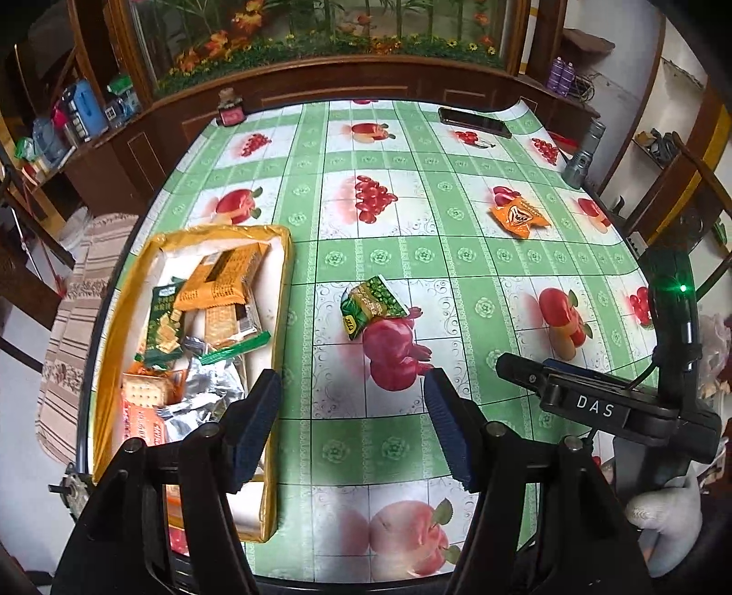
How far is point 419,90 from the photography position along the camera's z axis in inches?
41.01

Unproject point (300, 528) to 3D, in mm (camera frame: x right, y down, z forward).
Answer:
(-42, 187, 173)

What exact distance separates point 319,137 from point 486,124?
14.17 inches

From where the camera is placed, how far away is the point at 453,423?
0.083 m

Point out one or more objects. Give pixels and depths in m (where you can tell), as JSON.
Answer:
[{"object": "black phone", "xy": [473, 121], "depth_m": 0.475}, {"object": "green fruit-print cloth", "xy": [412, 256], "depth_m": 0.302}, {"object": "small jar", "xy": [229, 107], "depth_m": 0.464}, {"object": "yellow-rimmed box", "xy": [280, 292], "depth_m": 0.238}, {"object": "grey flashlight", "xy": [583, 155]}, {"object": "green pea snack packet", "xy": [369, 307], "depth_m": 0.245}]

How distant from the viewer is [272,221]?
0.337 meters

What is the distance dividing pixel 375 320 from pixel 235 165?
1.201ft

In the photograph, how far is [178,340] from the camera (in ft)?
0.746

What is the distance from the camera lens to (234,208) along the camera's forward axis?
354 millimetres

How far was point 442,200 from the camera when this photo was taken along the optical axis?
13.73 inches

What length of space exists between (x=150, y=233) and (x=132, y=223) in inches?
18.74

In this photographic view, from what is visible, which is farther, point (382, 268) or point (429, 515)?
point (382, 268)

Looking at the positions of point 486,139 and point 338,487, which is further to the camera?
point 486,139

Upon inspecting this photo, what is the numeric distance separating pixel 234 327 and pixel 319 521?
176 mm

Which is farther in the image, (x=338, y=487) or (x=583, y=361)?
(x=583, y=361)

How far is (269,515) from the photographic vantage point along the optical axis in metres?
0.157

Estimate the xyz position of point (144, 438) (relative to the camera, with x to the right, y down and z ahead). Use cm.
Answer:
(-18.4, 12.2, 17.6)

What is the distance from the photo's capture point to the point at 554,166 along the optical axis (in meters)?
0.423
